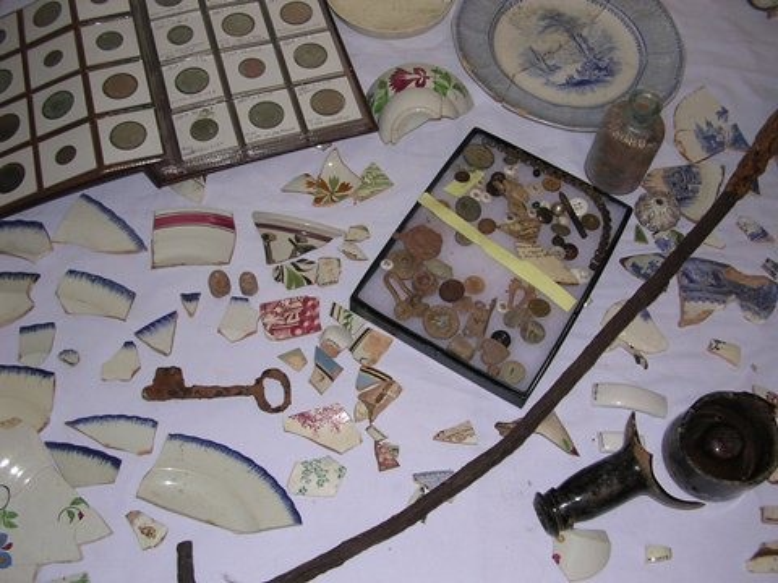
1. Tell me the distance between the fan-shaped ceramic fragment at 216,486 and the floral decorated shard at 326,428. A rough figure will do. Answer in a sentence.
The Euclidean distance from the fan-shaped ceramic fragment at 216,486 to the floral decorated shard at 326,428 measures 90 mm.
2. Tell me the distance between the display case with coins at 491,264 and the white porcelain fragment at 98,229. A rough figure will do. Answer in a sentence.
The Euclidean distance from the display case with coins at 491,264 to the white porcelain fragment at 98,229 measures 312 mm.
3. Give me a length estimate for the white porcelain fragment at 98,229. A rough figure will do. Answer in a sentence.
The object referred to as the white porcelain fragment at 98,229 is roughly 66 mm long.
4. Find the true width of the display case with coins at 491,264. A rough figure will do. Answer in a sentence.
For the display case with coins at 491,264, the width is 157 mm.
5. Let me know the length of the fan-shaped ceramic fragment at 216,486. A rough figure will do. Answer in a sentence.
The longest measurement of the fan-shaped ceramic fragment at 216,486 is around 111 mm.
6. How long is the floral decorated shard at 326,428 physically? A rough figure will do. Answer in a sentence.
Measured along its longest side, the floral decorated shard at 326,428 is about 57 mm.
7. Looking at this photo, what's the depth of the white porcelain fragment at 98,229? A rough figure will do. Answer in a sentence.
The photo places the white porcelain fragment at 98,229 at a depth of 929 mm.
